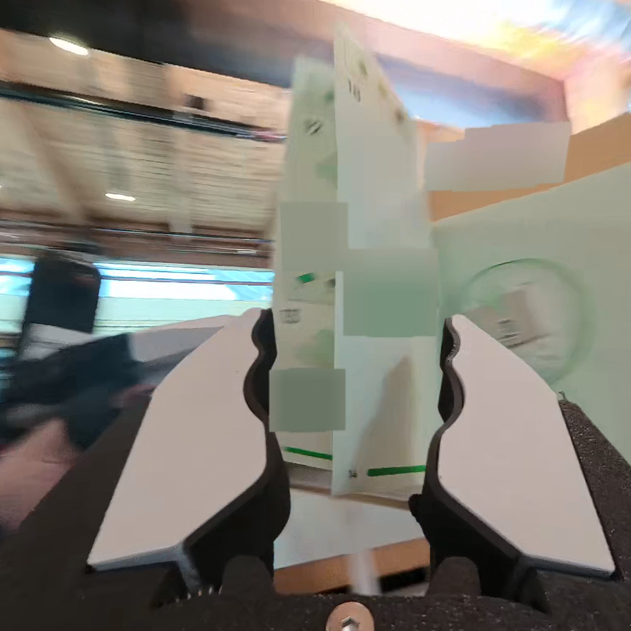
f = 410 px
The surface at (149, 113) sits 3305 millimeters from the camera.
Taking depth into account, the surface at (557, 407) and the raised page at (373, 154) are 105 millimeters apart.
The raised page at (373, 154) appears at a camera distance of 148 millimeters.
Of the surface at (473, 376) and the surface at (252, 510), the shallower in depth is the surface at (252, 510).
